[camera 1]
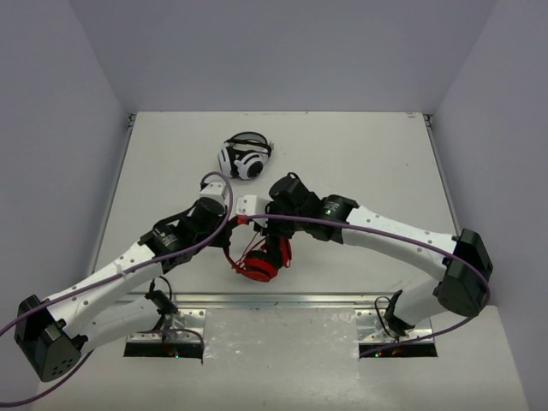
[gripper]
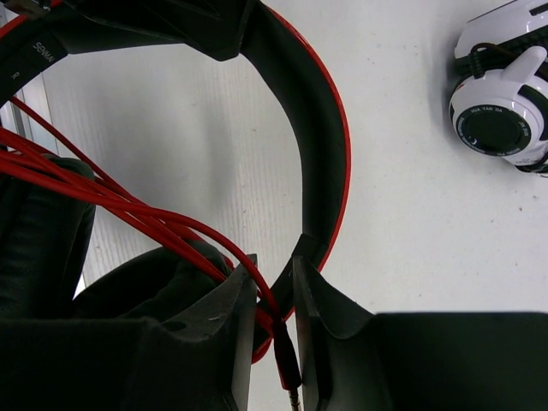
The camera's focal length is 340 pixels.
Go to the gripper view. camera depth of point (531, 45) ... 11.1 inches
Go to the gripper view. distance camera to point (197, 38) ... 5.6 inches
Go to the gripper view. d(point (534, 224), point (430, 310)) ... 7.1 inches
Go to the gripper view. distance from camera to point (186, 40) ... 5.5 inches
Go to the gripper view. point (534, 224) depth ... 16.6 inches
